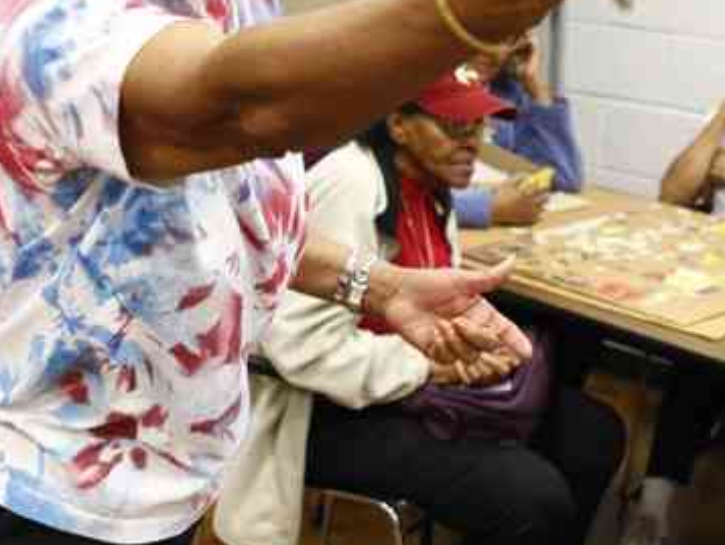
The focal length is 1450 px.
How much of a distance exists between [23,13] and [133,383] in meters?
0.32

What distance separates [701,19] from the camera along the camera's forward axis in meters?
4.04

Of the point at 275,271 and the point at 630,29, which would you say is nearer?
the point at 275,271

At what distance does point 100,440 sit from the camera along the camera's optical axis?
3.92 feet

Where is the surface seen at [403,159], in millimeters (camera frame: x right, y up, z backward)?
(72, 202, -2588)

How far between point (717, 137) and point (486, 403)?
3.93 feet

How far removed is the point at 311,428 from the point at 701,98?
199 centimetres

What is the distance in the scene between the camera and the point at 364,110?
0.82 meters

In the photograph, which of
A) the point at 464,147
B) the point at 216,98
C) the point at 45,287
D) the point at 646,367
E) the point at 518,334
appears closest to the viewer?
the point at 216,98

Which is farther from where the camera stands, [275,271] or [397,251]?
[397,251]

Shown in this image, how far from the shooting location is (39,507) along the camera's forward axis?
1191mm

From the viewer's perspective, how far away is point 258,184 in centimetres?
124

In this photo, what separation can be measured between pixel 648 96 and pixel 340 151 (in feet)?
6.57

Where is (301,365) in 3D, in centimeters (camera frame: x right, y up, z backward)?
(-10, -15, -241)

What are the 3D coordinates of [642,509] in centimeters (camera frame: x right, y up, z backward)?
(59, -50, -311)

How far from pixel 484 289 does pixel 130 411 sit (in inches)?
18.7

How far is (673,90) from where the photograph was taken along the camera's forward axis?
4145 mm

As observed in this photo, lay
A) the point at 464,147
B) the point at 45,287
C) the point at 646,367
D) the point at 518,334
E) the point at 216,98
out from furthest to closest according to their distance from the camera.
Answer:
1. the point at 646,367
2. the point at 464,147
3. the point at 518,334
4. the point at 45,287
5. the point at 216,98

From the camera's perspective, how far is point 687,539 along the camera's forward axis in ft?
11.2

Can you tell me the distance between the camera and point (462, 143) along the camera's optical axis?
252 centimetres

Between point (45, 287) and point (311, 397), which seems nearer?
point (45, 287)

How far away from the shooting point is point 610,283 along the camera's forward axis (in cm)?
266

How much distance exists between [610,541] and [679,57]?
1455 mm
